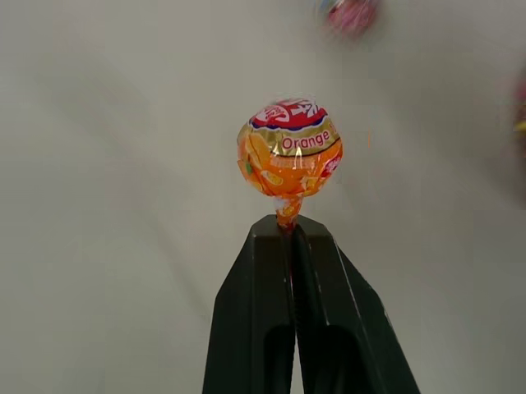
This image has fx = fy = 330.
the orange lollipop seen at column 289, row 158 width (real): 0.027 m
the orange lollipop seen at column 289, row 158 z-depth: 0.079 m
